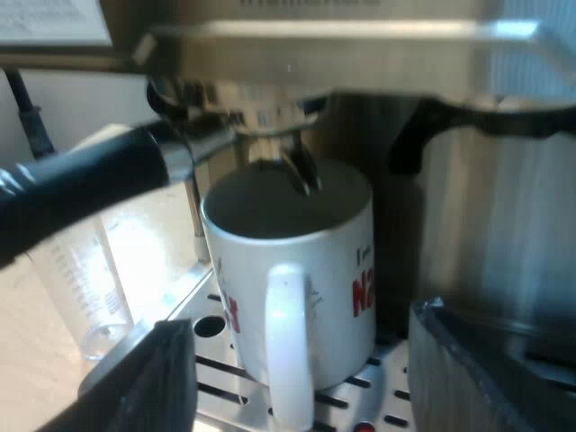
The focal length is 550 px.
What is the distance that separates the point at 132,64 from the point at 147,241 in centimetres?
34.6

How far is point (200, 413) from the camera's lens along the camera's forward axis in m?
0.277

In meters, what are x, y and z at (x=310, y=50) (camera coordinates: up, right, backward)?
(0.048, 0.004, -0.150)

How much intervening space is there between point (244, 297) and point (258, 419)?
6.3cm

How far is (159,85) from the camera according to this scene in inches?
7.45

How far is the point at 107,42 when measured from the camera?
18.0 cm

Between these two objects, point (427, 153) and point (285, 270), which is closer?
point (285, 270)

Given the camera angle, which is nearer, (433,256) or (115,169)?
(115,169)

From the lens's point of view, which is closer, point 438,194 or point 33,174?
point 33,174

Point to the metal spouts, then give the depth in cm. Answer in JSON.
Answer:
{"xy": [301, 171], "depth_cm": 24.4}

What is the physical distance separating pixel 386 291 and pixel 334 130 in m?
0.104

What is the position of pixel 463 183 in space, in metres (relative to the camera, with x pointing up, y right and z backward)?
(0.020, 0.080, -0.263)

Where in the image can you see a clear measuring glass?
(85, 279)

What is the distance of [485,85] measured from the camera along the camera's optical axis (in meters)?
0.134

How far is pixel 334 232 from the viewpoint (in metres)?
0.232

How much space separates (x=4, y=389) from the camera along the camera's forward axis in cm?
37.9

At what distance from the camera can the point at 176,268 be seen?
46.8cm

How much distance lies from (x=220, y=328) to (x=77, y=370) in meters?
0.130

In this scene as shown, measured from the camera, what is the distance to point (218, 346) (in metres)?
0.311
